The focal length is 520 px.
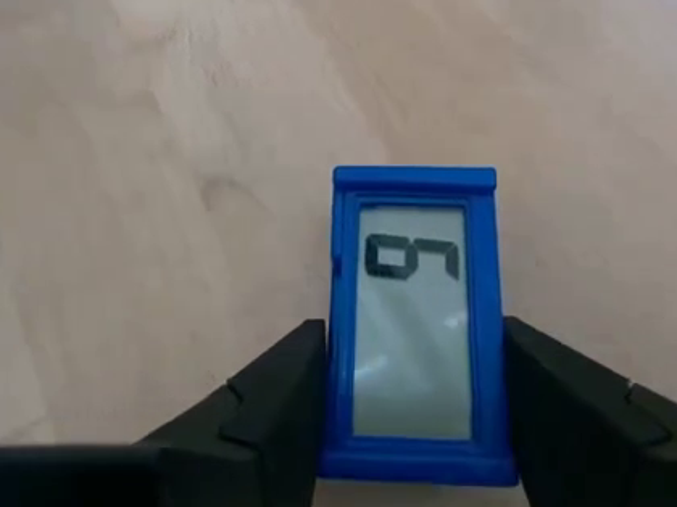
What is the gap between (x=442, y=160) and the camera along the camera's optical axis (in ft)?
0.46

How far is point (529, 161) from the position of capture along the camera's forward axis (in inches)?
5.48

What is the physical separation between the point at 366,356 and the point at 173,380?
0.05 metres

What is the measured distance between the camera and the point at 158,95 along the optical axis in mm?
147

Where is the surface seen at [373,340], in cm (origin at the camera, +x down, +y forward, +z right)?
(1.6, 9.5, 0.6)

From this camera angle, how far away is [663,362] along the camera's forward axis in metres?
0.12

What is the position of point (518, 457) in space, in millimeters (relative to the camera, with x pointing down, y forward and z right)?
(36, 89, 31)

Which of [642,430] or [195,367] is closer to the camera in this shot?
[642,430]

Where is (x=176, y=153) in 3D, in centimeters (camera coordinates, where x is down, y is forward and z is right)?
(-2.7, 14.0, -4.3)

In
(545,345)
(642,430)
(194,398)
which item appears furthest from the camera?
(194,398)

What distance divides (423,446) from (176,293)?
2.72 inches

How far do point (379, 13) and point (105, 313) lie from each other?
116mm

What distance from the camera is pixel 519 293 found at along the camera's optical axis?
0.412 feet

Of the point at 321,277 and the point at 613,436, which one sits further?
the point at 321,277

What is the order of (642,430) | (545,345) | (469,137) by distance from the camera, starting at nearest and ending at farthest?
(642,430)
(545,345)
(469,137)

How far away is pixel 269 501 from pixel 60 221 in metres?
0.10

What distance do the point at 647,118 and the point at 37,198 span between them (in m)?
0.17

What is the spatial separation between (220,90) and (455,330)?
97 millimetres

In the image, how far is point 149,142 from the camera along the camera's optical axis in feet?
0.46

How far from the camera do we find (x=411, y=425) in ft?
0.30

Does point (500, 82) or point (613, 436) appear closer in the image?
point (613, 436)

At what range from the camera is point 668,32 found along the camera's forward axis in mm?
156

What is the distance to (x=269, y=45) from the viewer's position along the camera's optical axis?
0.15 meters
